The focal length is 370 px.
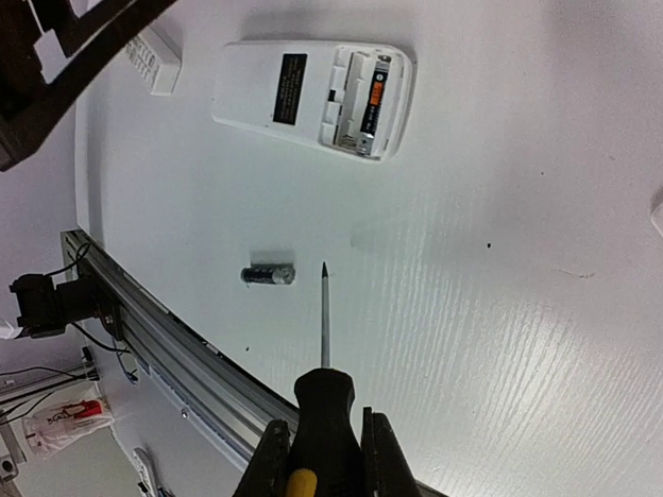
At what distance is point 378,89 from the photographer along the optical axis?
14.8cm

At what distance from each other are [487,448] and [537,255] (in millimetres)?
103

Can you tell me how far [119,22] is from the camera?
8.9 cm

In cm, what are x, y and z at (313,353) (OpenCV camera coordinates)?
(-1.1, 6.5, 22.2)

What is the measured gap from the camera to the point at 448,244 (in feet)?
0.509

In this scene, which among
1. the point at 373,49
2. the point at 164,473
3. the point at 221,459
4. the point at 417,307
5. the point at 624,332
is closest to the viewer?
the point at 624,332

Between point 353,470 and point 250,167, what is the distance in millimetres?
196

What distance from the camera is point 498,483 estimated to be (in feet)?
0.504

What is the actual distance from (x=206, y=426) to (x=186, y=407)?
0.039 meters

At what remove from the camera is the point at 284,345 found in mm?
238

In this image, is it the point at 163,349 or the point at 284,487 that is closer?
the point at 284,487

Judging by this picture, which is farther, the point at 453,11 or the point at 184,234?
the point at 184,234

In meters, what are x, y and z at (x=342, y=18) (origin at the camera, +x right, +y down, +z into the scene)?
(0.006, -0.120, 0.165)

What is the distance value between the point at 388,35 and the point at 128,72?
13.26 inches

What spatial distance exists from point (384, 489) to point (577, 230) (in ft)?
0.378

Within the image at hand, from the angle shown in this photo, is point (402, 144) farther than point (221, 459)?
No

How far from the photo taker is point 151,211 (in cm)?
33.8

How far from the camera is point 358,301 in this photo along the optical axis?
19.2 centimetres

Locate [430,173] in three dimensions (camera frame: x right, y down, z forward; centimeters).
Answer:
(4.4, -3.3, 15.5)

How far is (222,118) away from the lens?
8.31 inches

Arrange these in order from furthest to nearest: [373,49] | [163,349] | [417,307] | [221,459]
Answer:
[163,349] → [221,459] → [417,307] → [373,49]

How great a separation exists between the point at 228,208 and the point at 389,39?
0.515 ft

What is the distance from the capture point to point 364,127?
15.5 centimetres
